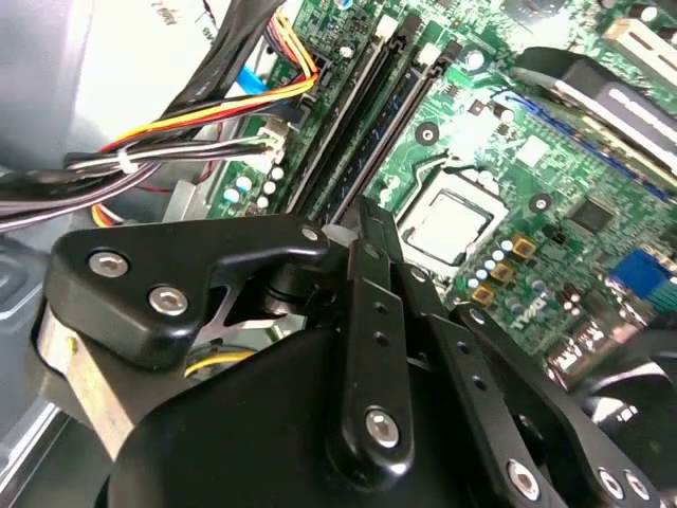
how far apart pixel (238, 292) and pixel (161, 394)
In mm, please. 36 mm
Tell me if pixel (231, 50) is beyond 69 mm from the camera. Yes
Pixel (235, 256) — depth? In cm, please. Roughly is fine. 9 cm
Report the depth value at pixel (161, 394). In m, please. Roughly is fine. 0.07 m
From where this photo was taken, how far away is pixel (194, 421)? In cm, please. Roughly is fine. 6 cm
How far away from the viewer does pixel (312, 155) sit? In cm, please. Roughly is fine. 20 cm
